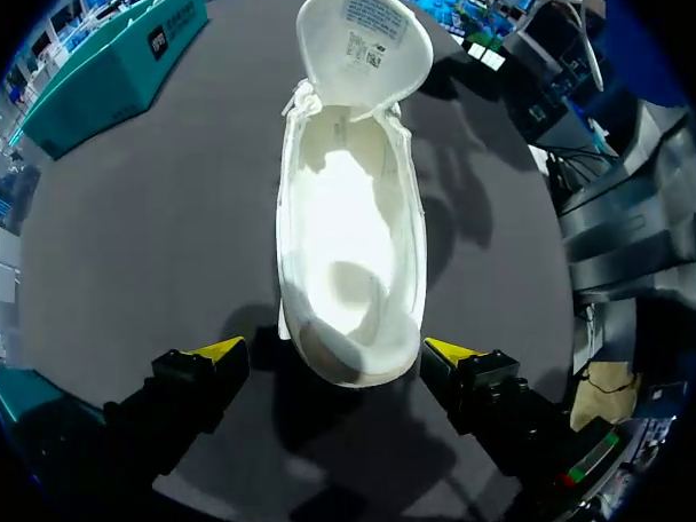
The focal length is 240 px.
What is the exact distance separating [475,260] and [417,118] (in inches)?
7.32

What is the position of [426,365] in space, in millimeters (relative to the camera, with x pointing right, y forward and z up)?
(37, 102, -49)

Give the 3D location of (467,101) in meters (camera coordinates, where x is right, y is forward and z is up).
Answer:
(0.191, 0.288, 0.252)

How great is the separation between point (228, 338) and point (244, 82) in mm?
307

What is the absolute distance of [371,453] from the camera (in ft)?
0.563

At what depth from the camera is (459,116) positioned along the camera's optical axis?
0.274 meters

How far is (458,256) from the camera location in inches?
8.80

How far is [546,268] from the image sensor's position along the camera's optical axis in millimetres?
243

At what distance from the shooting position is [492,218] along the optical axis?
0.793 ft

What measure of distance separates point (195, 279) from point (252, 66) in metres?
0.301

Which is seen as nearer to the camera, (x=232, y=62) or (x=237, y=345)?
(x=237, y=345)

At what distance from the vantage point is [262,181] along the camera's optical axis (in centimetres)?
21.0

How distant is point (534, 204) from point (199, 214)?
16.18 inches

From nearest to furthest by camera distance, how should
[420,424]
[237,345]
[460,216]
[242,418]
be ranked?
[237,345]
[242,418]
[420,424]
[460,216]

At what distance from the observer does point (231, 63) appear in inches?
9.50

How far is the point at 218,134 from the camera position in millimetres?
213

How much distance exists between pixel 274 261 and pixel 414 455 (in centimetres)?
23.1

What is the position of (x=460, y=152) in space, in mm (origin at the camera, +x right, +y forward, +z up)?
(140, 255, 133)

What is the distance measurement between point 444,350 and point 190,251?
211 millimetres

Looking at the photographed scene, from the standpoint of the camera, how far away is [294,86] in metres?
0.242

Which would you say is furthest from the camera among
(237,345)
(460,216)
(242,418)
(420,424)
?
(460,216)

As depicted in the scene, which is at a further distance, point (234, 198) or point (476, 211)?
point (476, 211)
